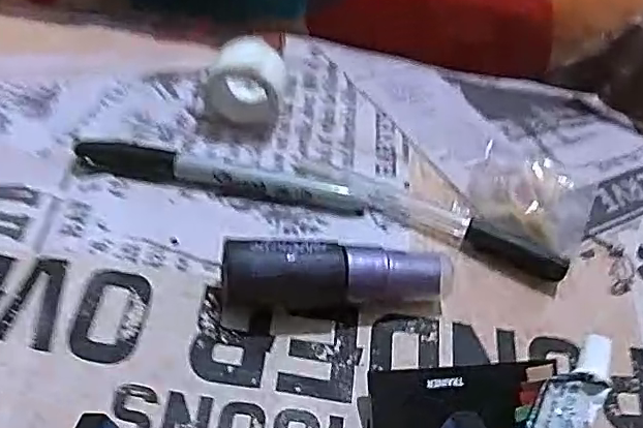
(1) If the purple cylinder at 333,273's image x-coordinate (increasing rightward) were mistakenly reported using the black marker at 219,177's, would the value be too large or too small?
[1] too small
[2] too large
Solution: [1] too small
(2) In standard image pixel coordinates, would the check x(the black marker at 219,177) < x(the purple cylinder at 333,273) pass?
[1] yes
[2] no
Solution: [1] yes
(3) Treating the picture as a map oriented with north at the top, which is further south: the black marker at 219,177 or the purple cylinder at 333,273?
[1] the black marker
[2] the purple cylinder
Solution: [2] the purple cylinder
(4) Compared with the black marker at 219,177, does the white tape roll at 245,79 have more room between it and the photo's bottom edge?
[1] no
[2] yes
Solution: [2] yes
